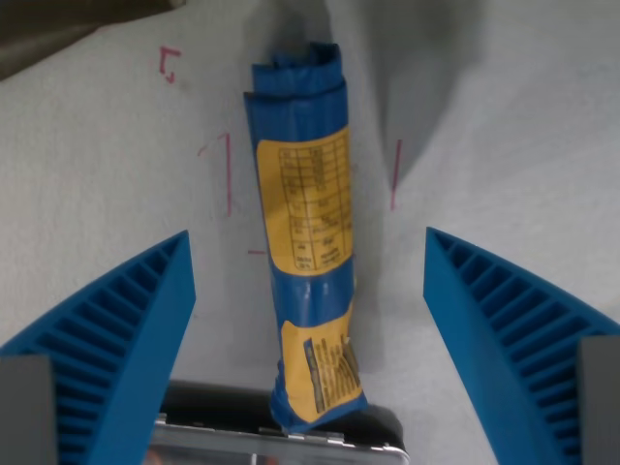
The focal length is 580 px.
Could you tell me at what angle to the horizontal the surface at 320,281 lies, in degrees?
14

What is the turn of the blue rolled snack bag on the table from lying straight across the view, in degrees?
84

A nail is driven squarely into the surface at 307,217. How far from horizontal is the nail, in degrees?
82

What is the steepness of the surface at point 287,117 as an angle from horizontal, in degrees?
29

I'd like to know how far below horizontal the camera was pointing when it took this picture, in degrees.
66

